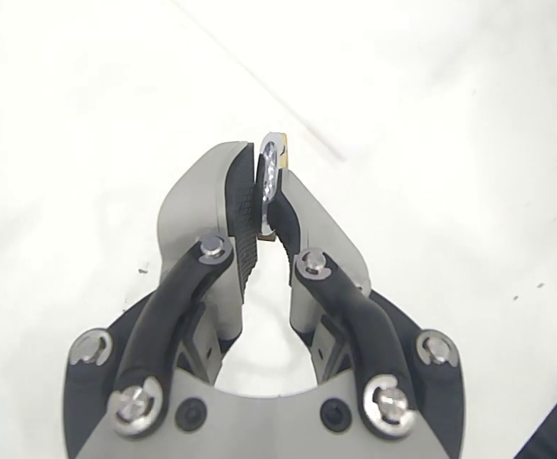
Which one is closer up, the spot at (221, 23) or the spot at (464, 358)?
A. the spot at (464, 358) B. the spot at (221, 23)
-> B
Which one is closer up, the spot at (514, 405) or the spot at (138, 129)?
A. the spot at (138, 129) B. the spot at (514, 405)
-> A
From this vantage point, how far off is the spot at (240, 98)?
A. 0.112 m B. 0.190 m
-> B
i need the depth for the spot at (380, 232)
A. 0.213 m B. 0.120 m
-> A
i need the depth for the spot at (435, 66)
A. 0.205 m B. 0.344 m
-> A
